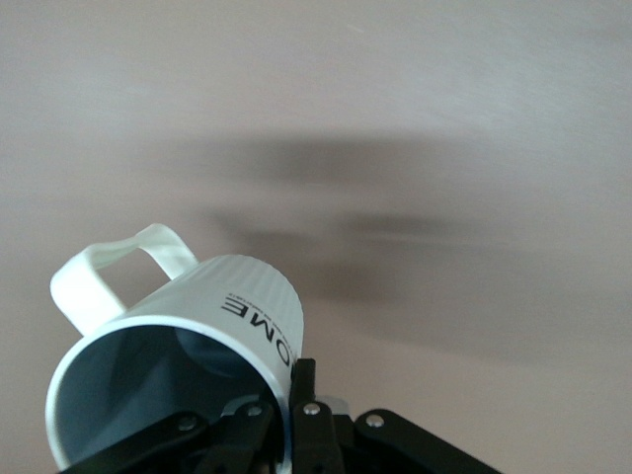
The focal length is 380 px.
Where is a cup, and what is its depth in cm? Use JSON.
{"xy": [145, 362], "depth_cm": 17.8}
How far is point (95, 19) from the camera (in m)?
0.274
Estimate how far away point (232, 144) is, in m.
0.277
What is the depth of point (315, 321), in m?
0.300
